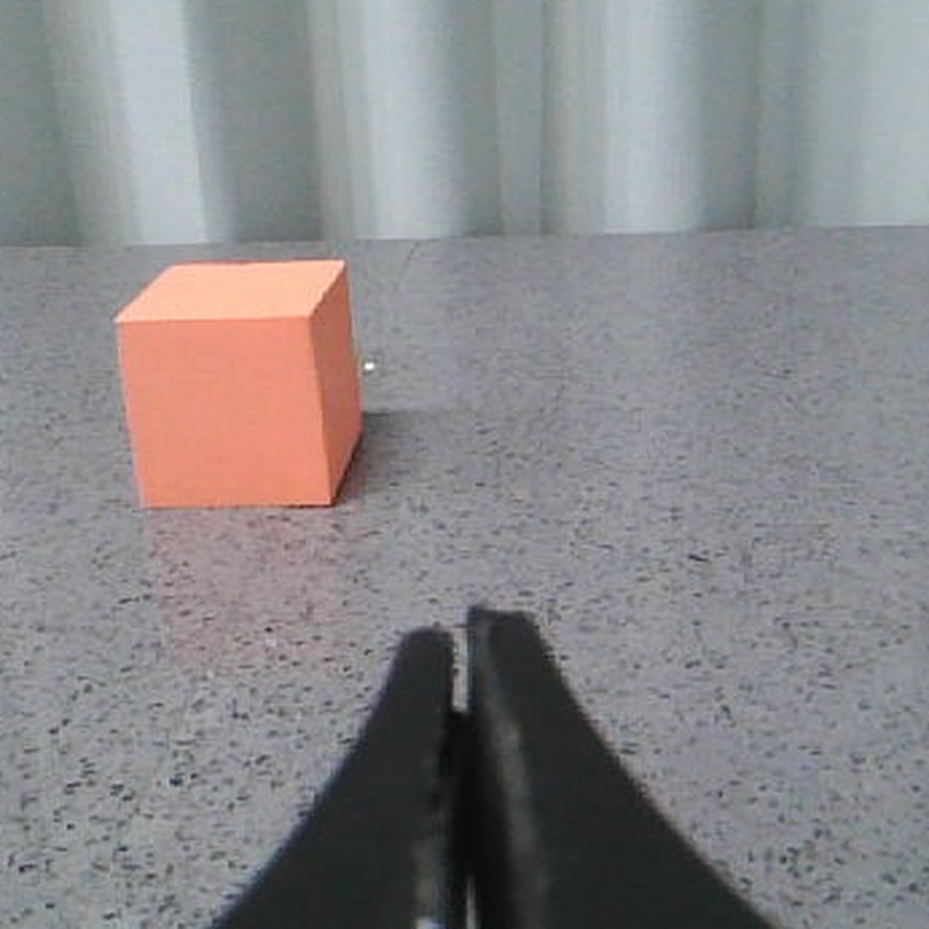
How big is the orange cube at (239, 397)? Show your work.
Physical size ≈ 7.9 cm
Edges: (236, 265), (242, 504)
Size in the image = √((242 - 236)² + (504 - 265)²) = 239 px
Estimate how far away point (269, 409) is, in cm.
39.7
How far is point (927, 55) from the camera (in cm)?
65.8
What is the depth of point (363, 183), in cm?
72.6
